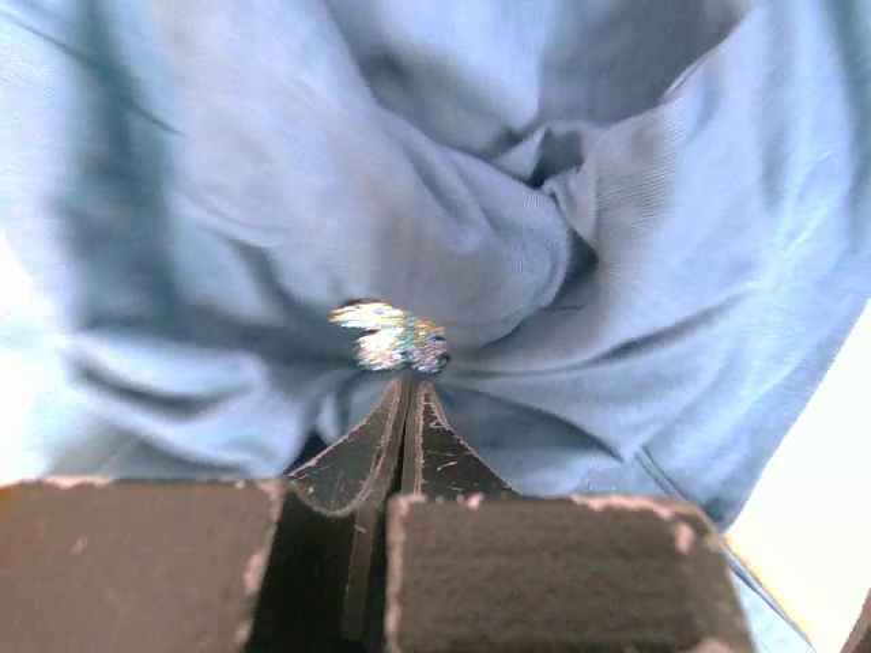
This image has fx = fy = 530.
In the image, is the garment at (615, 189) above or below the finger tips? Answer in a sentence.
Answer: The garment at (615, 189) appears above the finger tips in the image.
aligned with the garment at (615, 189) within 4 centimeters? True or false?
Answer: False
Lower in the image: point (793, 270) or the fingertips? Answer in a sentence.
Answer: The fingertips are lower in the image.
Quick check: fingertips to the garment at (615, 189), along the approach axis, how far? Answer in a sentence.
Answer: The axial distance from the jaws to the garment at (615, 189) is 22 millimeters.
